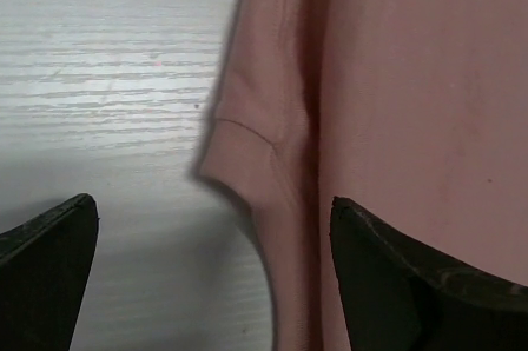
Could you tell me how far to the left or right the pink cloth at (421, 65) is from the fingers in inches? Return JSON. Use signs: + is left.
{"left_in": -3.8}
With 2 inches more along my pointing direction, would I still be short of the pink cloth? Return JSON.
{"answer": true}
